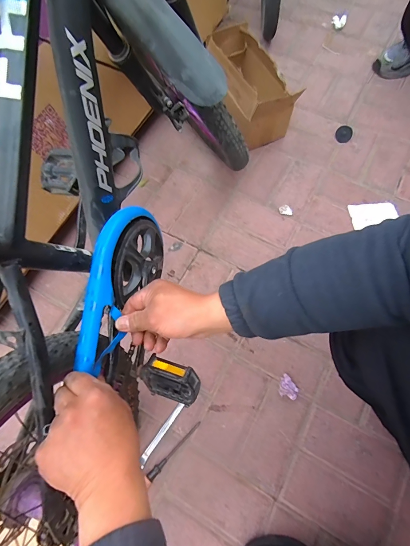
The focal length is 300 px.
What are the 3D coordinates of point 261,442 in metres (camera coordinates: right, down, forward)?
(0.116, 0.352, 0.613)

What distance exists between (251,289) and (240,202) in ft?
1.745

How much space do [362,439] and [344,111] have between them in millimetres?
891

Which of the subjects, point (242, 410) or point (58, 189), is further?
point (242, 410)

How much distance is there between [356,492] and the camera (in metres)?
0.576

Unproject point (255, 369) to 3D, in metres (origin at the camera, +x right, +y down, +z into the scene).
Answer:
(0.114, 0.219, 0.667)

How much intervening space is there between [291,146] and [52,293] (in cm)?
80.5

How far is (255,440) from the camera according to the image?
614 millimetres

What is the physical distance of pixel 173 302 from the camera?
1.203 ft

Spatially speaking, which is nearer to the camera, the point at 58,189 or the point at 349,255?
the point at 349,255

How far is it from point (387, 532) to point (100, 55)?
3.271 feet

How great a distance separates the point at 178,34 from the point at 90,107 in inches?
7.57

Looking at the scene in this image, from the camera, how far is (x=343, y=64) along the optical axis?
1026mm

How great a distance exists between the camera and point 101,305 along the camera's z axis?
1.241 ft

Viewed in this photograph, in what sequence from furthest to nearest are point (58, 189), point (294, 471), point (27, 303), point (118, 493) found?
point (294, 471) → point (58, 189) → point (27, 303) → point (118, 493)

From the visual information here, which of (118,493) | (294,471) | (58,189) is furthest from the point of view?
(294,471)

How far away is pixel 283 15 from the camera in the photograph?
106.6 cm

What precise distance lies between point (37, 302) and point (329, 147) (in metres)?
0.917

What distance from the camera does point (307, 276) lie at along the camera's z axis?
1.025 feet

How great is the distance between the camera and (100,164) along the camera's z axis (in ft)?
1.295

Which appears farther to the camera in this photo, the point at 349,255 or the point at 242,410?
the point at 242,410

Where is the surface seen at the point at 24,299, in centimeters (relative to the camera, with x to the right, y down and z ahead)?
(-18.2, 2.7, 29.8)

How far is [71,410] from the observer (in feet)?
0.930
